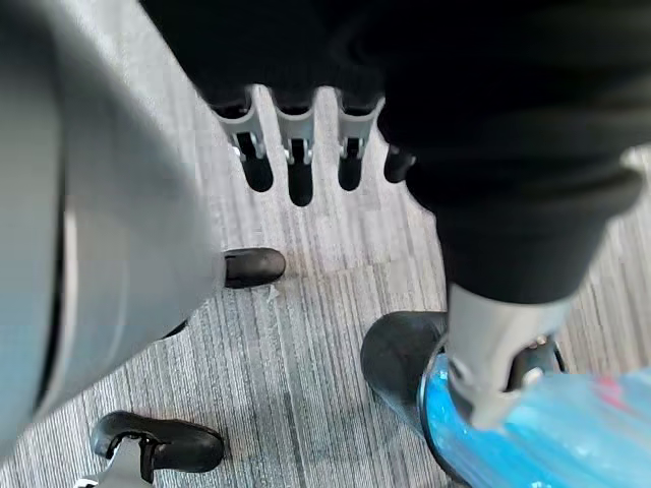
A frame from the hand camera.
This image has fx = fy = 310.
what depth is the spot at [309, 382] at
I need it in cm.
54.4 cm
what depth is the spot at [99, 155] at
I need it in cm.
12.5 cm
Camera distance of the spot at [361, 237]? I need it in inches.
23.6 in
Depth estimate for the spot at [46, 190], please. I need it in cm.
10.4 cm
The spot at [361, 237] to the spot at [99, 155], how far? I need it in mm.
498 mm
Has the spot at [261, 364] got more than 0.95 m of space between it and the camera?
No
